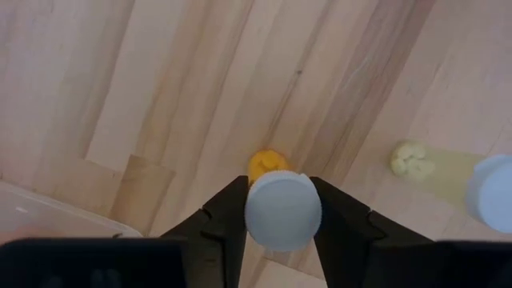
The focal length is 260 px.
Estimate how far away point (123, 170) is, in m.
0.141
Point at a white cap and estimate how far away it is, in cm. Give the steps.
Position in the image: (283, 210)
Endpoints: (283, 170), (283, 250)
Size in pixels = 250 - 170 = 80 px
Physical size ≈ 2.6 cm
Depth = focal length * physical size / size in pixels = 260 * 2.6 / 80 = 8.4 cm
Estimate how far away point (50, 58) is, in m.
0.130
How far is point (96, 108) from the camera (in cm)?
13.5
